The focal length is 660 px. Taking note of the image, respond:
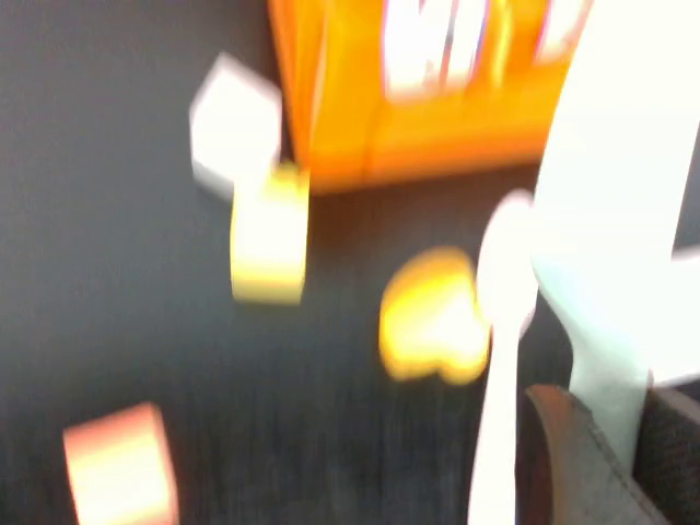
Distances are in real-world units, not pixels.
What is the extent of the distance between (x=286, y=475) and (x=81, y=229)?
168 mm

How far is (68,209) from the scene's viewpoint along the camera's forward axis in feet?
1.16

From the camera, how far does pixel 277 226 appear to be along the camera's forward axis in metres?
0.34

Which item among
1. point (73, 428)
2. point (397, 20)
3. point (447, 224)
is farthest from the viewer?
point (447, 224)

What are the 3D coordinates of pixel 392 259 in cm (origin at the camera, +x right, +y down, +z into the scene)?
(2.6, -0.7, 37.7)

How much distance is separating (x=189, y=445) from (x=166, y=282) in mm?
86

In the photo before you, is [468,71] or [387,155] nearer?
[468,71]

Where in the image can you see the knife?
(606, 219)

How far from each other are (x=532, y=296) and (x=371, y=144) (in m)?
0.13

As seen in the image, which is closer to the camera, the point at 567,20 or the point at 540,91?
the point at 567,20

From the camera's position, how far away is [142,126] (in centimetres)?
37.3

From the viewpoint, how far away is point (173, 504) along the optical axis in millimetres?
323

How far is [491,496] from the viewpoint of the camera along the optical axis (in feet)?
1.13

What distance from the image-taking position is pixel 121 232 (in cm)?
35.6

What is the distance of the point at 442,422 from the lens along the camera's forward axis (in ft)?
1.17

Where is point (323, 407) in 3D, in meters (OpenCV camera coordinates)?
(-0.012, 0.071, 0.348)

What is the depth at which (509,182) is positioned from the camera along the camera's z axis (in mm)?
403

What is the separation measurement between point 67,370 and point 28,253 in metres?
0.07
